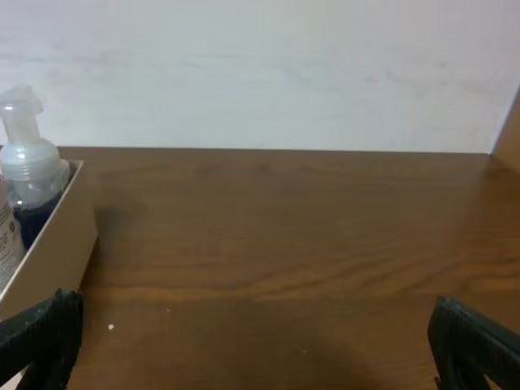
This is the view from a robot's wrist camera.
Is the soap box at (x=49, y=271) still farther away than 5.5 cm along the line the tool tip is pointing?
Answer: Yes
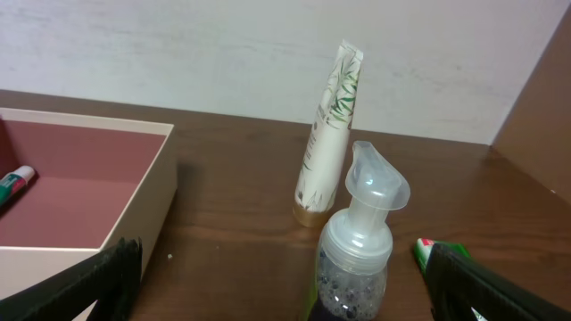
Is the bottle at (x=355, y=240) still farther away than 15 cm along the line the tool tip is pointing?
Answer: No
